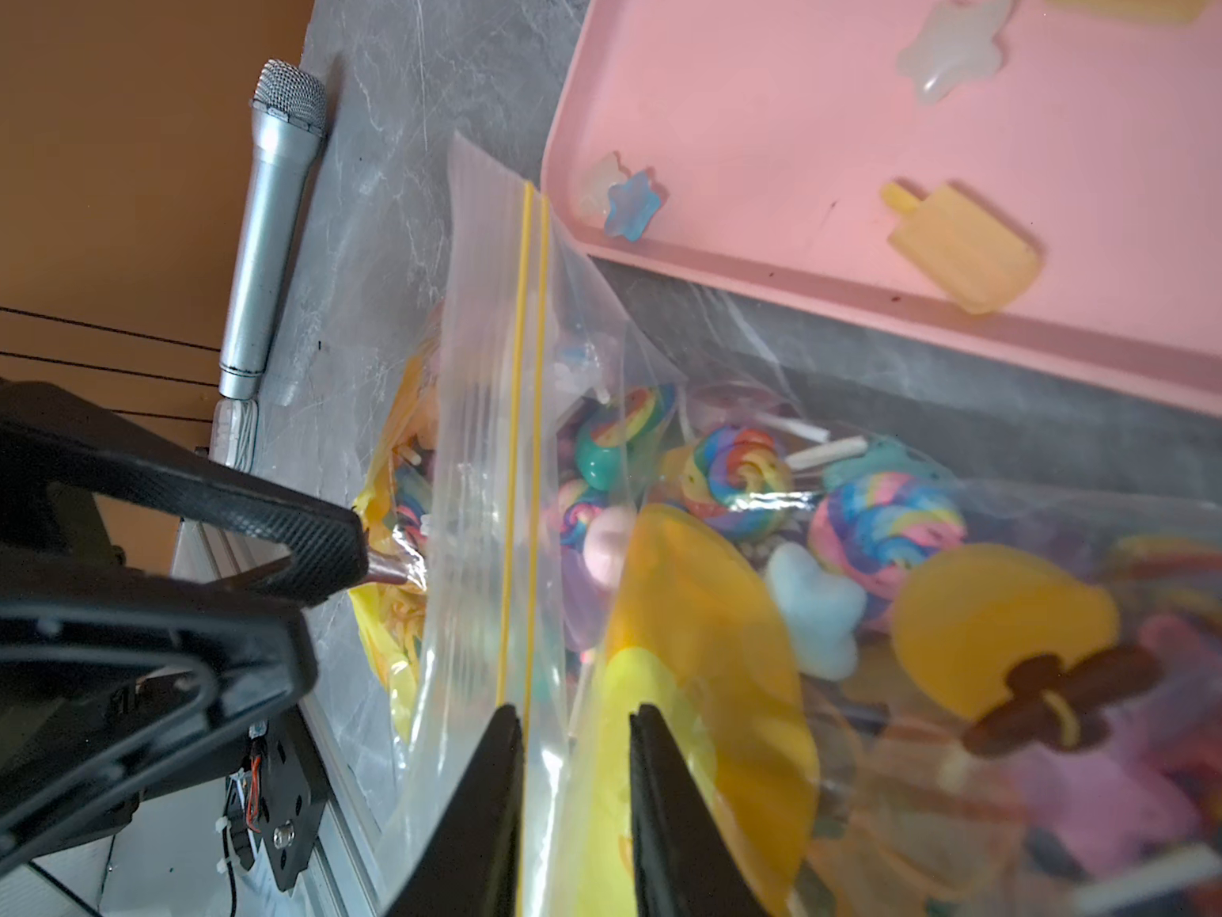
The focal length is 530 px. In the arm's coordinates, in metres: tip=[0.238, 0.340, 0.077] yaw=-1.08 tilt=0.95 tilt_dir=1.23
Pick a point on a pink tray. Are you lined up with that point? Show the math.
Pink tray: pixel (1158, 142)
Spot straight below the gripper: (660, 703)
Error right in the image: about 0.088 m
Error up in the image: about 0.101 m
Image right, in the arm's axes = (cos(yaw), sin(yaw)) = (cos(-1.08), sin(-1.08)) = (0.471, -0.882)
Image up, in the arm's axes = (-sin(yaw), cos(yaw)) = (0.882, 0.471)
Move = error right * image right + error up * image up = 0.088 * (0.471, -0.882) + 0.101 * (0.882, 0.471) = (0.131, -0.030) m
Goal = tip + move = (0.238, 0.340) + (0.131, -0.030) = (0.369, 0.310) m
Distance to move = sqrt(0.131^2 + (-0.030)^2) = 0.134 m
Lined up (within 0.02 m)? 0.134 >= 0.02, so no
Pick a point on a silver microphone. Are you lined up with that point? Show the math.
Silver microphone: pixel (287, 103)
Spot straight below the gripper: (660, 703)
Error right in the image: about -0.292 m
Error up in the image: about 0.301 m
Image right, in the arm's axes = (cos(yaw), sin(yaw)) = (cos(-1.08), sin(-1.08)) = (0.471, -0.882)
Image up, in the arm's axes = (-sin(yaw), cos(yaw)) = (0.882, 0.471)
Move = error right * image right + error up * image up = -0.292 * (0.471, -0.882) + 0.301 * (0.882, 0.471) = (0.128, 0.399) m
Goal = tip + move = (0.238, 0.340) + (0.128, 0.399) = (0.366, 0.739) m
Distance to move = sqrt(0.128^2 + 0.399^2) = 0.419 m
Lined up (within 0.02 m)? 0.419 >= 0.02, so no
